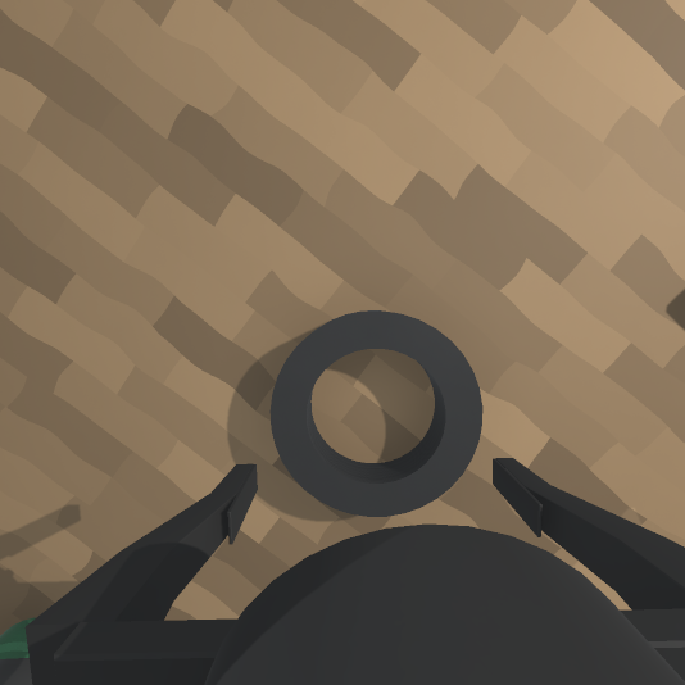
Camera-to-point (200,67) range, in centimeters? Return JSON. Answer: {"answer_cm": 18.8}
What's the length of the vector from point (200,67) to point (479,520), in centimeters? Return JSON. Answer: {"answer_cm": 31.6}
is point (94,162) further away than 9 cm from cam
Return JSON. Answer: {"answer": true}
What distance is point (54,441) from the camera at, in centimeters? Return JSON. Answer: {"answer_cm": 21.5}
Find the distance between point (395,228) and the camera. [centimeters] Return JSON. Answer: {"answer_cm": 19.6}
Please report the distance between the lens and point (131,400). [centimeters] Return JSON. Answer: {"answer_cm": 21.1}
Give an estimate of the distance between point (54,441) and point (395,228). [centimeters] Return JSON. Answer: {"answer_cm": 25.2}
